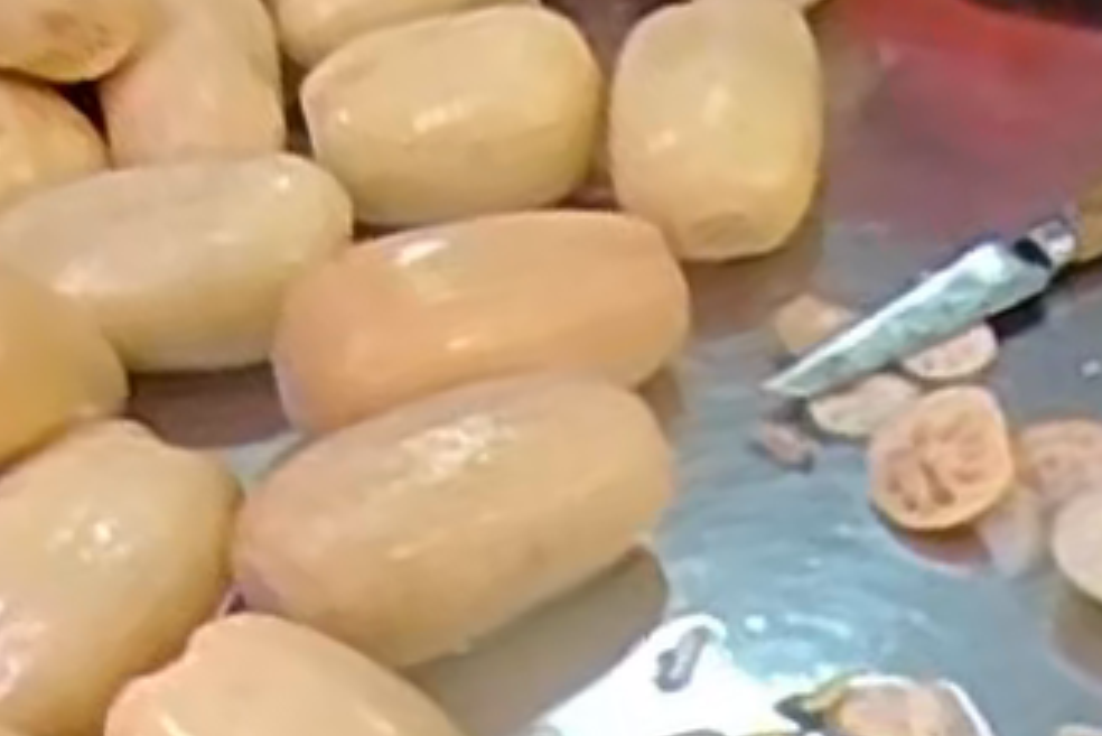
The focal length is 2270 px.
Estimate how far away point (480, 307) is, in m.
0.73
